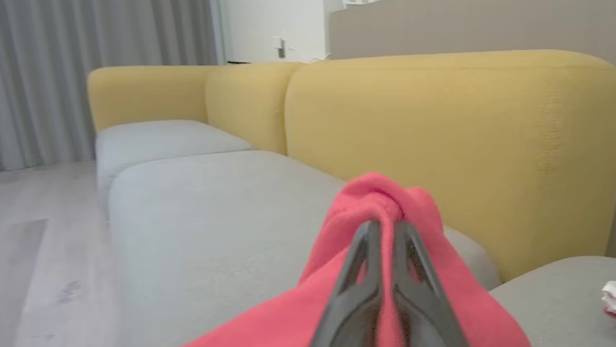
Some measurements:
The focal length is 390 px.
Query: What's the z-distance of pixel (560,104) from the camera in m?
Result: 0.580 m.
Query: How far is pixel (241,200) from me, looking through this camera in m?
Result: 0.871 m.
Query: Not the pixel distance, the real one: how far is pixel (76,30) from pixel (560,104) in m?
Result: 3.322 m.
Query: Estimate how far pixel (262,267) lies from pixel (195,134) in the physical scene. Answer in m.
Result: 1.442 m.
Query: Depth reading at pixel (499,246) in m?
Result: 0.668 m.
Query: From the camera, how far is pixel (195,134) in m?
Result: 1.915 m.
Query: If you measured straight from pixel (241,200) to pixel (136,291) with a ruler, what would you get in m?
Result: 0.304 m.
